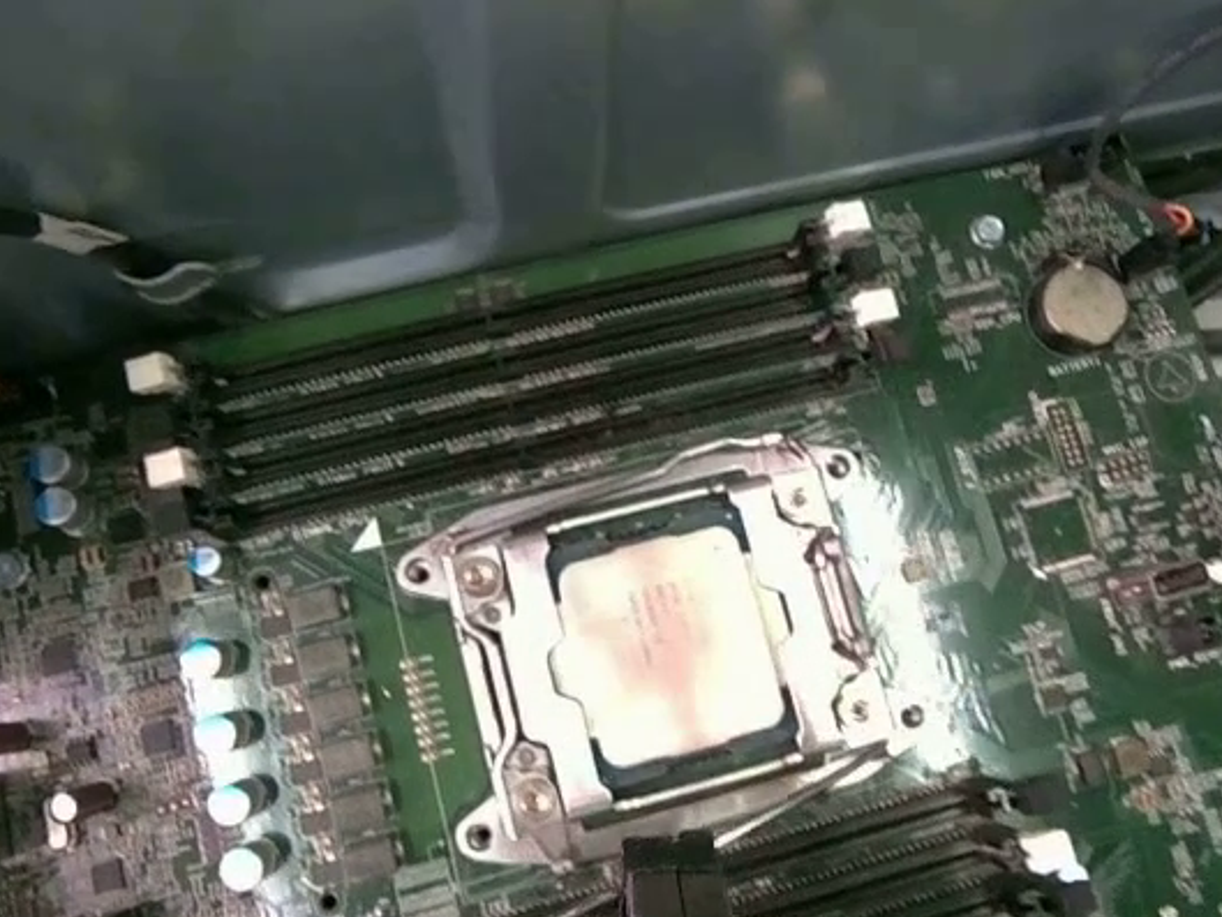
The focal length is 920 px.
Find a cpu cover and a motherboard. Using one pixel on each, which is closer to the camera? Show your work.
Cpu cover: at (525, 705), depth ≈ 18.6 cm
Motherboard: at (1084, 534), depth ≈ 20.6 cm
Depths: 18.6 < 20.6
Answer: cpu cover
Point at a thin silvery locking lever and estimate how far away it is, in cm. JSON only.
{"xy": [578, 490], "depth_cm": 19.7}
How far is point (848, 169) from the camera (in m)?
0.21
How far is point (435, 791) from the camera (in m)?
0.19
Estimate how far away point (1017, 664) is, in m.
0.20
